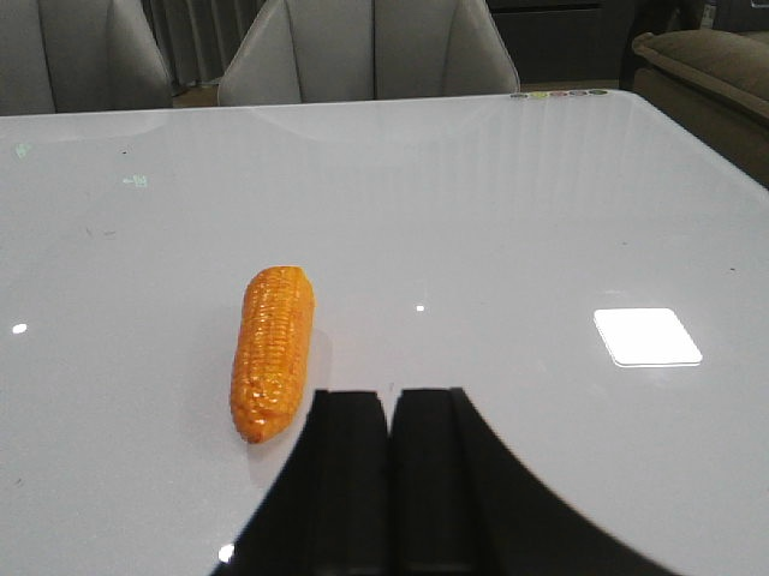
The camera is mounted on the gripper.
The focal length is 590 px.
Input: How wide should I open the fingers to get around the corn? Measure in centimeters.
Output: 4.2 centimetres
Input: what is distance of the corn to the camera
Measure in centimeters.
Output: 32.3 centimetres
